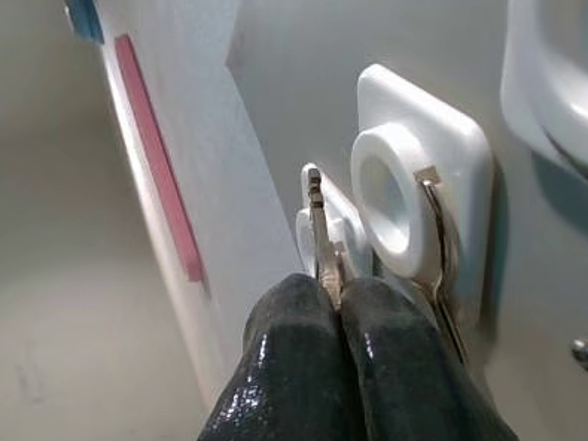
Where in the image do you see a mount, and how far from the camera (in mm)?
(401, 191), 115 mm

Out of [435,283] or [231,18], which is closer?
[435,283]

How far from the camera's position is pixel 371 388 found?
0.218 feet

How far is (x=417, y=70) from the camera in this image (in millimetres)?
109

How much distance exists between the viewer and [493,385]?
11.2 centimetres

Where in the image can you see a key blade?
[319,224]

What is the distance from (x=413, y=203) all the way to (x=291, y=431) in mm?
57

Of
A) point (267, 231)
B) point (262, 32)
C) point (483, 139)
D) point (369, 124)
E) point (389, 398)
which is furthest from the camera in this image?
point (267, 231)

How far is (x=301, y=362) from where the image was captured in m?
0.066

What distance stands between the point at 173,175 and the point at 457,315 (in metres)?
0.551

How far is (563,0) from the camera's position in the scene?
0.211ft

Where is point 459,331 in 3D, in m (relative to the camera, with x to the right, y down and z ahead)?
(0.032, 0.022, 0.115)

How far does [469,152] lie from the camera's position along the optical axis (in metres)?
0.094

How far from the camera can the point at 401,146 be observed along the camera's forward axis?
107 millimetres

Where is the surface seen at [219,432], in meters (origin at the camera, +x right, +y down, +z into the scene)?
(-0.008, 0.022, 0.061)

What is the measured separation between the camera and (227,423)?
6.2 cm

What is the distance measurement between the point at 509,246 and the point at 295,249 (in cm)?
13.2

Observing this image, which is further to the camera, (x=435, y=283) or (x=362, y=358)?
(x=435, y=283)

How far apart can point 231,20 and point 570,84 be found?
0.624 feet
